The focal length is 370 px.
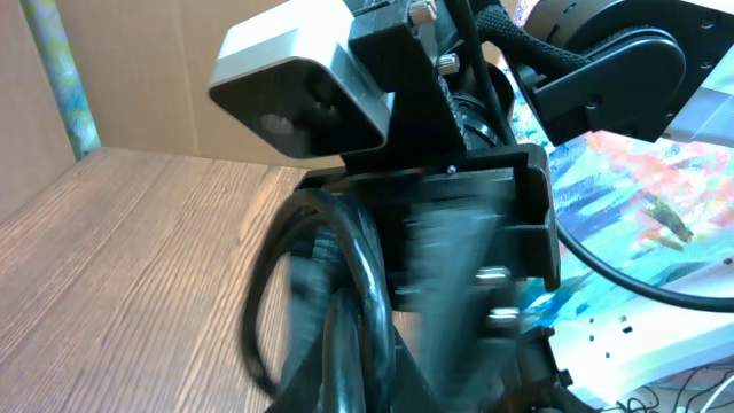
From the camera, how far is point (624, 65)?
0.152 meters

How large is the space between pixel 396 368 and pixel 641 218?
1.171m

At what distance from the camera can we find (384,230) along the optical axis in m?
0.137

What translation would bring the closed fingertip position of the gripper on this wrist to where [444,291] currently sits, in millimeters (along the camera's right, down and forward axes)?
(22, -10, 9)

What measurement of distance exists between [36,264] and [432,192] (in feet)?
2.226

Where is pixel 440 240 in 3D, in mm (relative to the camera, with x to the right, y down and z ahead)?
(22, 10, 112)

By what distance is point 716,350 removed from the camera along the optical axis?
10.86 inches

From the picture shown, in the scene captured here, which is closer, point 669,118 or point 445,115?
point 445,115

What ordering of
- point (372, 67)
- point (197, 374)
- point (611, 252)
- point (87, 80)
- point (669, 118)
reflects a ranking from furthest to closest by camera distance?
point (611, 252), point (87, 80), point (197, 374), point (669, 118), point (372, 67)

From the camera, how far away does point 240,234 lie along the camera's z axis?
2.176ft

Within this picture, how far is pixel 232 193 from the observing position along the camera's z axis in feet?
2.473

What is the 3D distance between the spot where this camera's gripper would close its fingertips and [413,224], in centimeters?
4.7

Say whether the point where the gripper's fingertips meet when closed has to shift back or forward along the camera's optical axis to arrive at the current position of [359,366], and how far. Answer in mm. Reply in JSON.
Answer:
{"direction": "back", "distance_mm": 23}

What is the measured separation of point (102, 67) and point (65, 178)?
0.229 metres

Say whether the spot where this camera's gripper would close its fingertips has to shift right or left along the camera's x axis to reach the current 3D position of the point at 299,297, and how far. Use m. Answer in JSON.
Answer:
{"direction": "left", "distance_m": 0.023}

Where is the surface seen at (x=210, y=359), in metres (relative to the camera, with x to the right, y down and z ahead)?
(-0.202, 0.195, 0.475)

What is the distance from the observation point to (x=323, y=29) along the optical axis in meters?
0.092

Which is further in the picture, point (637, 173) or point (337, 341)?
point (637, 173)

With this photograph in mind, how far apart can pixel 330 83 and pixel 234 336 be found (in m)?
0.490

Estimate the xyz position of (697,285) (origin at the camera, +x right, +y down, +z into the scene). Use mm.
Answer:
(268, 63, 300)

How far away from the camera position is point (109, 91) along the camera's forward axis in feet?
2.452

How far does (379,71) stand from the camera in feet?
0.343

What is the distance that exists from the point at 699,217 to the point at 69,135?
59.91 inches

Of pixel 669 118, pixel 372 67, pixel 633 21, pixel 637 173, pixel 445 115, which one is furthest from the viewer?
pixel 637 173

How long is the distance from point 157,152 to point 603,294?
1282 millimetres

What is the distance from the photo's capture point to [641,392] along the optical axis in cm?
33.0

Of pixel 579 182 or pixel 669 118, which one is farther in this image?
pixel 579 182
